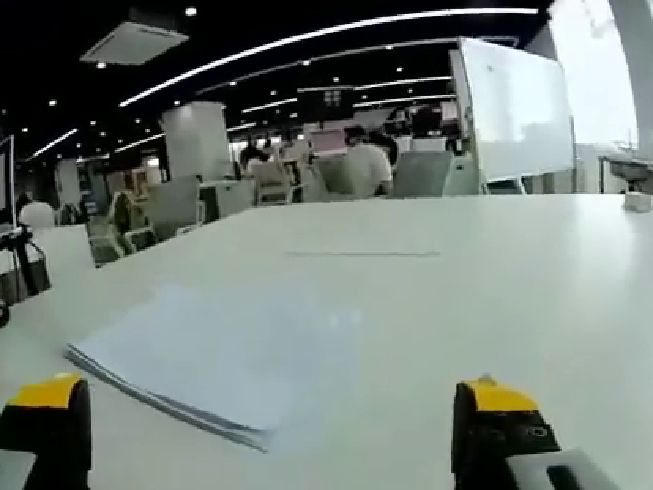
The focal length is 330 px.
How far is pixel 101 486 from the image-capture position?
0.140 m

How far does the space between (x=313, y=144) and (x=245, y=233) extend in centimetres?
252.0

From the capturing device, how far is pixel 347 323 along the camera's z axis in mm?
363

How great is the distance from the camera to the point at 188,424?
21.5cm

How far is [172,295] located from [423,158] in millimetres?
1185

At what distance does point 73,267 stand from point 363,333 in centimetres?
223.5

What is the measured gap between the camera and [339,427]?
21.2 cm

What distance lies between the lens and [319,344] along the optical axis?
0.324 metres

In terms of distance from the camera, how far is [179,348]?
1.057ft

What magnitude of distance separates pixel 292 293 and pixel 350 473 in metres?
0.305

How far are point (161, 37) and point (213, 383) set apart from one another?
11.979 feet

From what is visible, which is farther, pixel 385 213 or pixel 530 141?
pixel 530 141

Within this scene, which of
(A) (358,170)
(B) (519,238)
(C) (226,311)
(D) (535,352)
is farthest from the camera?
(A) (358,170)

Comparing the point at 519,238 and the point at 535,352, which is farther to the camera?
the point at 519,238

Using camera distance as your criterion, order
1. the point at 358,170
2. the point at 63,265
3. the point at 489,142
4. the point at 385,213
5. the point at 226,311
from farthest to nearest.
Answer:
1. the point at 358,170
2. the point at 63,265
3. the point at 489,142
4. the point at 385,213
5. the point at 226,311

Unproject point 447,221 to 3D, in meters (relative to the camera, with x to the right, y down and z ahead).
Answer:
(0.290, -0.054, 0.758)

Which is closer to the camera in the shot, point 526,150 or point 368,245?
point 368,245

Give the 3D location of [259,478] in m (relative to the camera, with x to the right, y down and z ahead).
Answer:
(-0.035, 0.147, 0.168)

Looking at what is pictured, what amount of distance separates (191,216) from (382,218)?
201.0cm

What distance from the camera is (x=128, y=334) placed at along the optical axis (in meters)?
0.347

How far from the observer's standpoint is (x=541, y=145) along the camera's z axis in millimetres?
1335

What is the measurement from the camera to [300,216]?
103.0cm

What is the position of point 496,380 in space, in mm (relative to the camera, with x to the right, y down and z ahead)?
(144, 110, 233)
